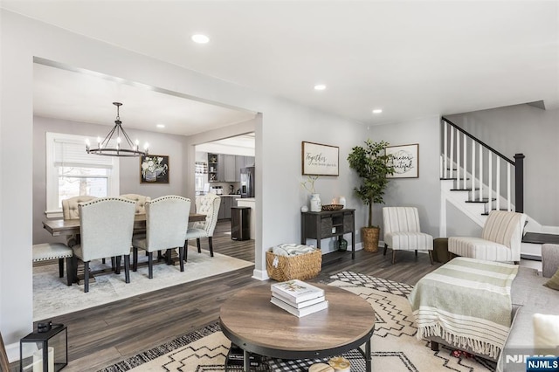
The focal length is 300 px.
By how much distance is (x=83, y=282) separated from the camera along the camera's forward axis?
12.0ft

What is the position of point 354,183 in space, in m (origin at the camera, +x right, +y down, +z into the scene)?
(1.41, -0.04, 5.60)

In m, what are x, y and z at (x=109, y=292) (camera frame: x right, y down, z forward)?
(-1.95, 1.22, 3.40)

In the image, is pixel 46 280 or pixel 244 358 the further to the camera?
pixel 46 280

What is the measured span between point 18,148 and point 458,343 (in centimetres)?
336

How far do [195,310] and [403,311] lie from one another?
2016mm

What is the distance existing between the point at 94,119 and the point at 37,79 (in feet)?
6.69

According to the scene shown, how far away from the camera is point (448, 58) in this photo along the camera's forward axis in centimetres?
286

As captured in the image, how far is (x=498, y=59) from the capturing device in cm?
288

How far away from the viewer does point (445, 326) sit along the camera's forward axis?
206 cm

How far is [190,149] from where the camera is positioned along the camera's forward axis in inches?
284

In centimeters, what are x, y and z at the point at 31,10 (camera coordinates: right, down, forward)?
(-175, -124, 210)

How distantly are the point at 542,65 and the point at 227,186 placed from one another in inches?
358

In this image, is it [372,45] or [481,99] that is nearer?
[372,45]

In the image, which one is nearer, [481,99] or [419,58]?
[419,58]

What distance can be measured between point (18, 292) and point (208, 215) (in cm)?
304

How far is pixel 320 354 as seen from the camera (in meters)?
1.45

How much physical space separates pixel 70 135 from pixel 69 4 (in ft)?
14.3

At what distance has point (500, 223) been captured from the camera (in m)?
3.92

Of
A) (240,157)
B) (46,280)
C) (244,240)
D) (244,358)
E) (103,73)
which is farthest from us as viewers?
(240,157)

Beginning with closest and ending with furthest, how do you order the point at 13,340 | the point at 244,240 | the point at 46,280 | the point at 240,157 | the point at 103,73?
the point at 13,340 < the point at 103,73 < the point at 46,280 < the point at 244,240 < the point at 240,157

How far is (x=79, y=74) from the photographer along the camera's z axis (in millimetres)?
3340

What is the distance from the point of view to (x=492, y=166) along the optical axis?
5352 millimetres
